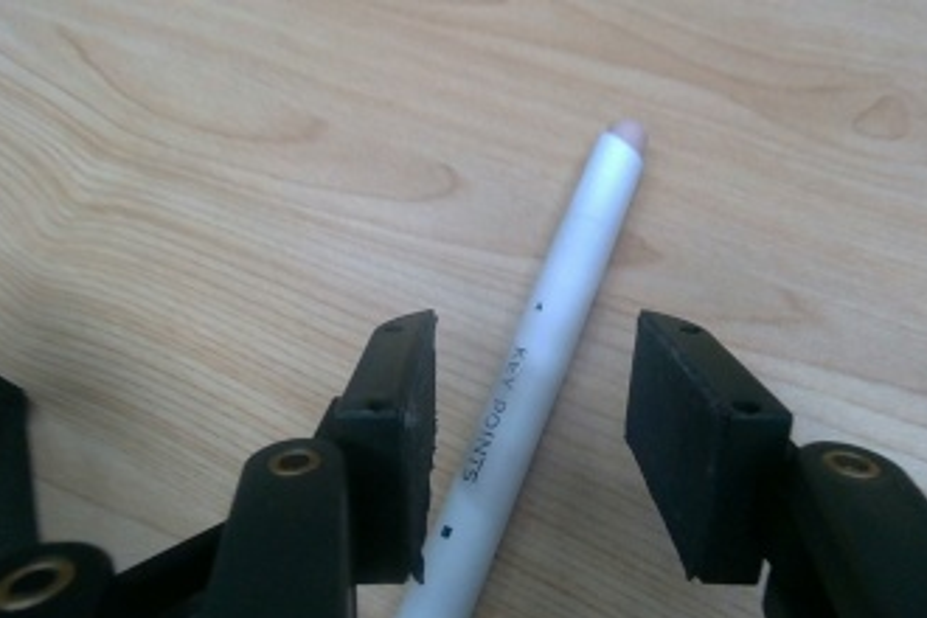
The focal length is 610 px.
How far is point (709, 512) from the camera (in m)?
0.07
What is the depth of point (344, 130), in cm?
16.2
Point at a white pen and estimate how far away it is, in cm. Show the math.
Position in the image: (568, 282)
Edges: (496, 394), (548, 415)
Span in pixels = √((548 - 496)² + (415 - 394)²) = 56 px
True span ≈ 1.1 cm
Distance from the camera = focal length × true span / span in pixels = 610 × 1.1 / 56 = 12.0 cm
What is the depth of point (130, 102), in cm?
17.3
